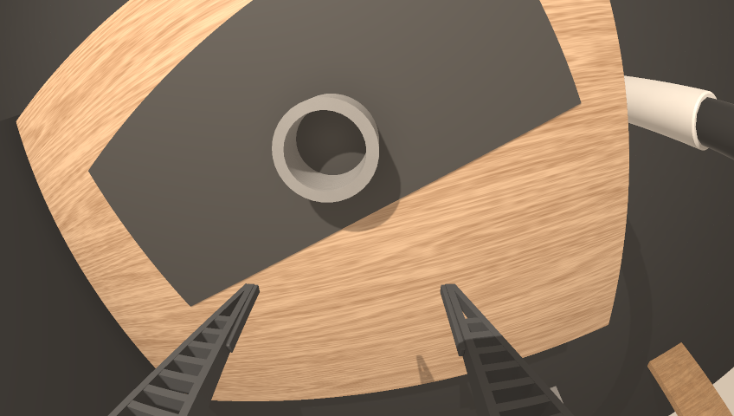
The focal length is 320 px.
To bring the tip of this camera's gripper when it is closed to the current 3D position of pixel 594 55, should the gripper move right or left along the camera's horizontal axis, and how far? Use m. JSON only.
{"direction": "right", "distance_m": 0.267}

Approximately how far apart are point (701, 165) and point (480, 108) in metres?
1.72

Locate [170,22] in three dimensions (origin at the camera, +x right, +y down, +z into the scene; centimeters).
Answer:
(-22.2, -20.9, 27.2)

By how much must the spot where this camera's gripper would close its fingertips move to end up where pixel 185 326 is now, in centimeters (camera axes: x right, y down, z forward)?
(-30.2, 16.8, 32.9)

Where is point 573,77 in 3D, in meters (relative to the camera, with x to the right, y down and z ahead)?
(0.230, -0.145, 0.285)

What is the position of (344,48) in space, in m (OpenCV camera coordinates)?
(-0.022, -0.156, 0.286)

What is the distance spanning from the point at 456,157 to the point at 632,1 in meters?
1.25

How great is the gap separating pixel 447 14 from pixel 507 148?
6.15 inches

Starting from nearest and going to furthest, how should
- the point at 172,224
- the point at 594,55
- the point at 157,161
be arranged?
the point at 594,55, the point at 157,161, the point at 172,224

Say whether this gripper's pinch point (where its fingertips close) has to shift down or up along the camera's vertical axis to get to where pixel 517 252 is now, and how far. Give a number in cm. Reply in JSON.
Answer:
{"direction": "down", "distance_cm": 2.3}

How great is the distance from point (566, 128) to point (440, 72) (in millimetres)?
163

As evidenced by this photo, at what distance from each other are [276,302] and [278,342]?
3.43 inches

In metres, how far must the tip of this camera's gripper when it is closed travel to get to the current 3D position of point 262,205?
0.26

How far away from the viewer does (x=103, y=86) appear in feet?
0.98

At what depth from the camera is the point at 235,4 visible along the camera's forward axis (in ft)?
0.88

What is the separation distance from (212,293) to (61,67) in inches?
16.64

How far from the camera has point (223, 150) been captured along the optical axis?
13.09 inches

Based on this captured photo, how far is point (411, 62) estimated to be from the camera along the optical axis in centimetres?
29.0

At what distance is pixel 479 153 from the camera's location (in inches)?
12.81

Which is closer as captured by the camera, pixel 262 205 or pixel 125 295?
pixel 262 205

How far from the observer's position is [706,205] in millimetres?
1056

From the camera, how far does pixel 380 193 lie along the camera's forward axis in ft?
1.14

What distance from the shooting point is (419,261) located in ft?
1.26

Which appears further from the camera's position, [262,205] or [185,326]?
[185,326]

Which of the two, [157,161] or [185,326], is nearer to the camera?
[157,161]

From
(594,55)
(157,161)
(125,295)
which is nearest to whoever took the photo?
(594,55)

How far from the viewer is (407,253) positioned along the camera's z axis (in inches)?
15.01
